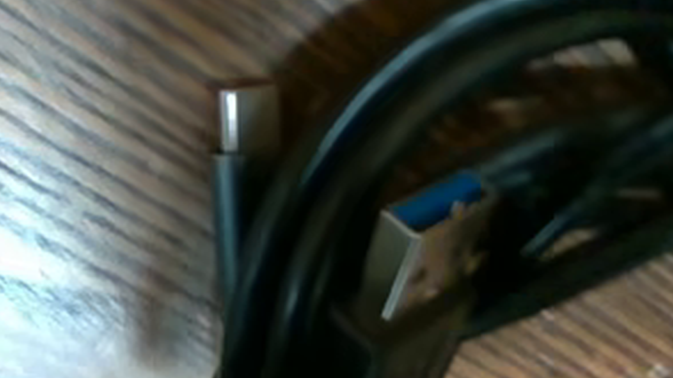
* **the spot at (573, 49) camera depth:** 90 millimeters
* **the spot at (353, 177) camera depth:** 83 millimeters
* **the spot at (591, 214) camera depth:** 88 millimeters
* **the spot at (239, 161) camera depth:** 89 millimeters
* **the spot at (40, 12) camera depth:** 83 millimeters
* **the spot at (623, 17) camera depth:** 84 millimeters
